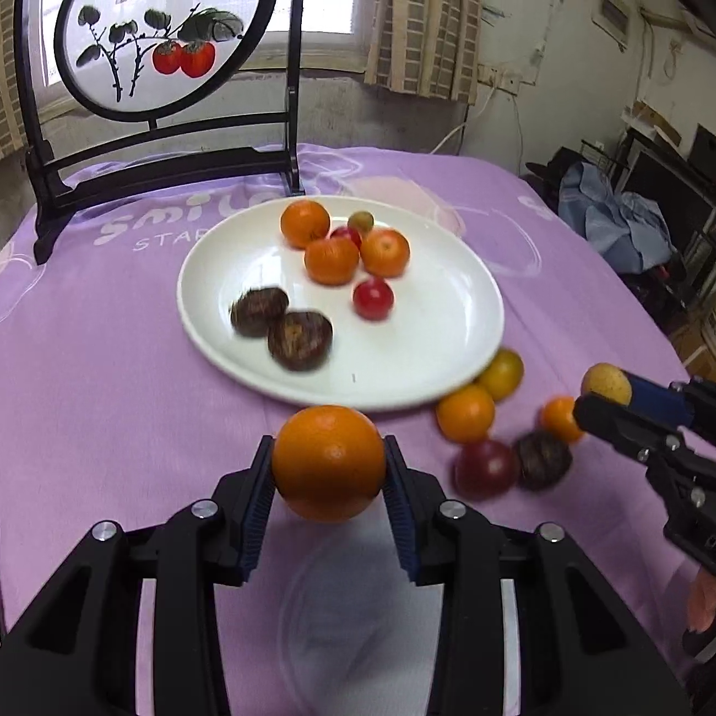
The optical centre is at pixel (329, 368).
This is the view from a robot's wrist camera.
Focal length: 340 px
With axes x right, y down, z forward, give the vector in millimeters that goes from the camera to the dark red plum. (85, 57, 161)
